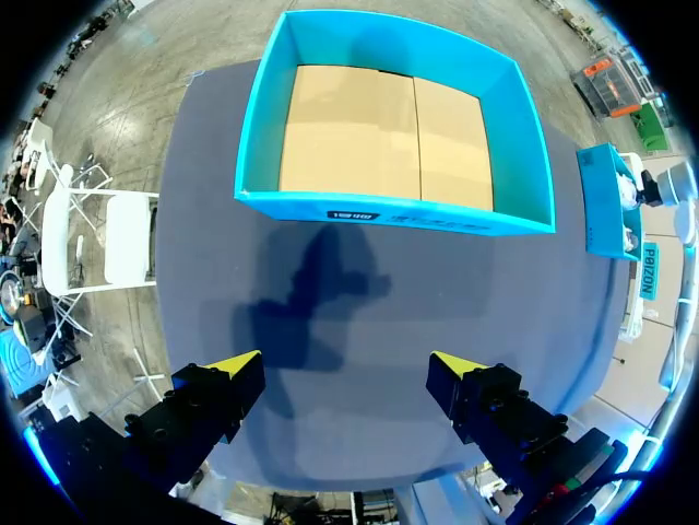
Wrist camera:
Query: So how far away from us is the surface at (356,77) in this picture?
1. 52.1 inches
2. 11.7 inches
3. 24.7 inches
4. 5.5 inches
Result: 2
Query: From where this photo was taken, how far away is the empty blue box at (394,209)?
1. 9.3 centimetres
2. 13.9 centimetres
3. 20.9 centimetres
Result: 3
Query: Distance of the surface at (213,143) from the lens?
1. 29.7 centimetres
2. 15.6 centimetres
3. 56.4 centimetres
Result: 1
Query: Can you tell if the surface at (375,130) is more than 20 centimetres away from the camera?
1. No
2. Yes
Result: 2
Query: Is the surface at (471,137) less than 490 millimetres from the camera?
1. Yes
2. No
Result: 1
